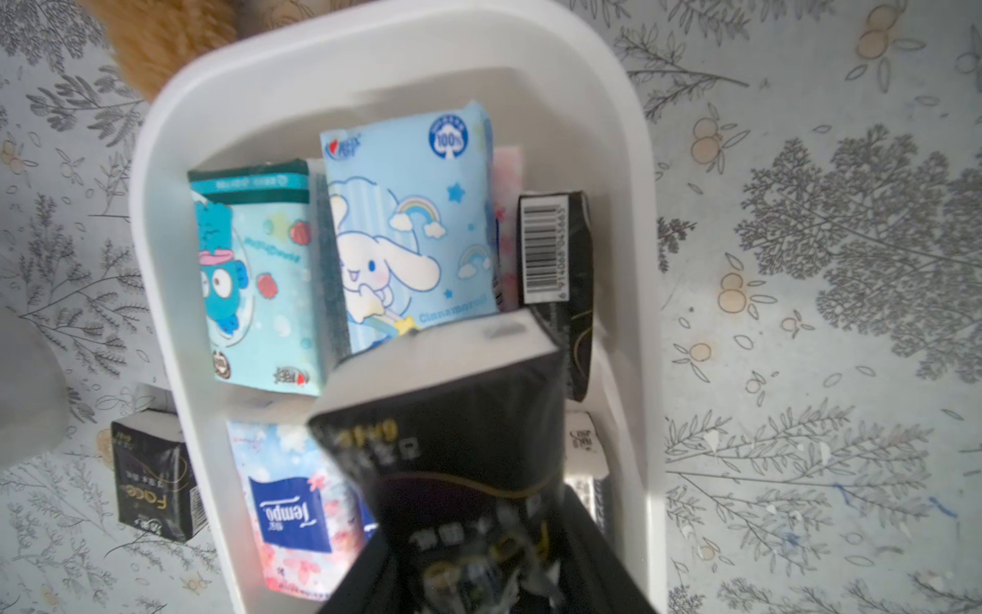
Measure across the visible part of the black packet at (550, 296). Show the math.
Actual span ≈ 2.3 cm
Edge pixels: (519, 298), (592, 295)
Span in the image = √((592 - 519)² + (298 - 295)²) = 73 px
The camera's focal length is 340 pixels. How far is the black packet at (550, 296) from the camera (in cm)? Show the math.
Distance = focal length · actual span / span in the image = 340 · 2.3 / 73 = 10.7 cm
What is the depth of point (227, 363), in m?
0.124
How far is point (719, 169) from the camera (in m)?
0.139
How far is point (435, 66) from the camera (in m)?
0.095
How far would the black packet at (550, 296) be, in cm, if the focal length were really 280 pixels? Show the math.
Distance = focal length · actual span / span in the image = 280 · 2.3 / 73 = 8.8 cm
